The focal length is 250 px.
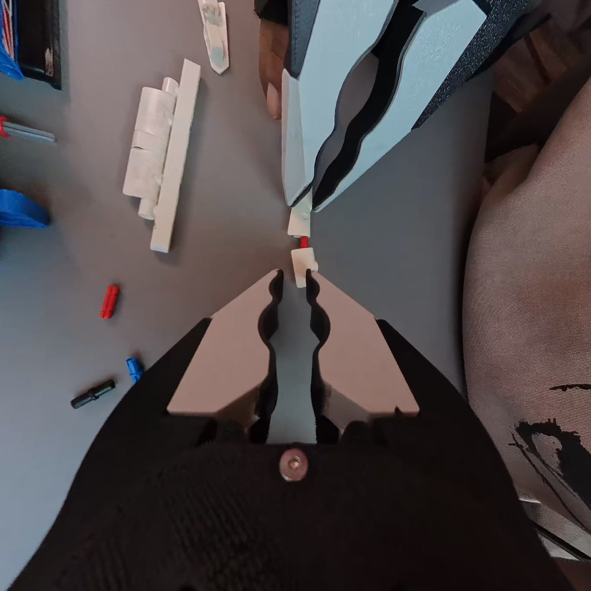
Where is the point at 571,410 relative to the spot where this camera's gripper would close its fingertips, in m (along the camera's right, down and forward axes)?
(0.182, 0.090, 0.011)

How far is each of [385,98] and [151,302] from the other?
0.147 meters

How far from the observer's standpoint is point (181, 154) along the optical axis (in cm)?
12.8

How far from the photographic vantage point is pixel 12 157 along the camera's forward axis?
0.352 ft

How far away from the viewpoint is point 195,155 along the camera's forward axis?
138 millimetres

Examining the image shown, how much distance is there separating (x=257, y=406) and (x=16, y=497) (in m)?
0.126

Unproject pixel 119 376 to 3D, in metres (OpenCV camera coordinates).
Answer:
(-0.086, 0.040, 0.122)

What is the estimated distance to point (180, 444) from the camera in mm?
57

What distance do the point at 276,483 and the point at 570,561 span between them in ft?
0.999

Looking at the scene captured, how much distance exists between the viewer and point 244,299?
10.6 cm

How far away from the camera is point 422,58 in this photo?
0.324ft

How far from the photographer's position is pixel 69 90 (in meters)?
0.116

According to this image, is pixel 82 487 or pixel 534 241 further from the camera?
pixel 534 241

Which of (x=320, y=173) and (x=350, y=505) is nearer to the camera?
(x=350, y=505)

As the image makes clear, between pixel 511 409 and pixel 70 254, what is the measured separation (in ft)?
0.981

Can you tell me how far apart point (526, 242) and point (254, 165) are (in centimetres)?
20.4

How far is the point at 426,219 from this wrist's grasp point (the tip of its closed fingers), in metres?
0.135

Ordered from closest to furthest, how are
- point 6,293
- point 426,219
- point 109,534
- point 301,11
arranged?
1. point 109,534
2. point 301,11
3. point 6,293
4. point 426,219

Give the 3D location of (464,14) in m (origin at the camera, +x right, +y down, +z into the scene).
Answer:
(0.062, -0.103, 0.091)

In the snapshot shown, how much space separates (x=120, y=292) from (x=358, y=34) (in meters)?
0.146

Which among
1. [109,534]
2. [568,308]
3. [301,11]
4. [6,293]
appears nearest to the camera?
[109,534]

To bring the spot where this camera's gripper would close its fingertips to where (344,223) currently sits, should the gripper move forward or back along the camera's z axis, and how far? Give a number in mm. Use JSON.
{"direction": "forward", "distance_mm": 24}

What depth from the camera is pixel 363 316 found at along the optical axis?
0.097 meters

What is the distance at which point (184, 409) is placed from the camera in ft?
0.211

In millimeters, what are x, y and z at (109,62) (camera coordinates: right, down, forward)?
(-91, -115, 122)

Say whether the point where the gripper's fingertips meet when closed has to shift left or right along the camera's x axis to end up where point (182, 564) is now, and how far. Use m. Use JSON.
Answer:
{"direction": "left", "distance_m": 0.017}

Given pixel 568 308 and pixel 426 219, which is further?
pixel 426 219
